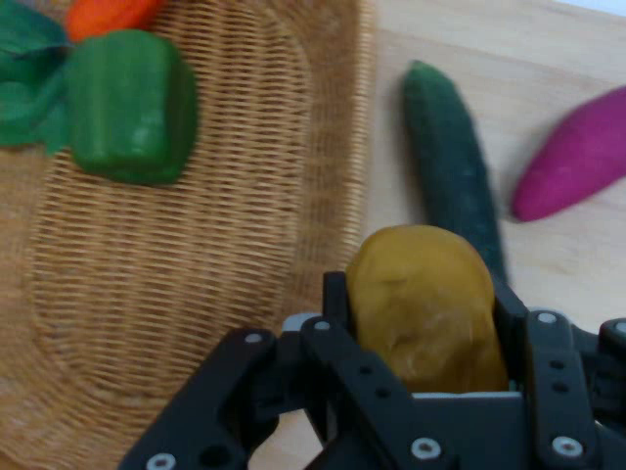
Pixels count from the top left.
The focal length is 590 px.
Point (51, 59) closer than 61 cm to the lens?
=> yes
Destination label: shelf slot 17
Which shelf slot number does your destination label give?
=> The label gives shelf slot 17.
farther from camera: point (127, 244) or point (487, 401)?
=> point (127, 244)
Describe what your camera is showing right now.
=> My black gripper is holding a rounded yellow-brown object above a light wooden surface, next to a wicker basket and several vegetable-like items.
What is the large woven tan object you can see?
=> It is a wicker basket.
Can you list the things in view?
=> I can see a wicker basket, a green pepper-like item, part of an orange item, a dark green cucumber, a purple tapered vegetable, a yellow-brown rounded object and my black gripper.
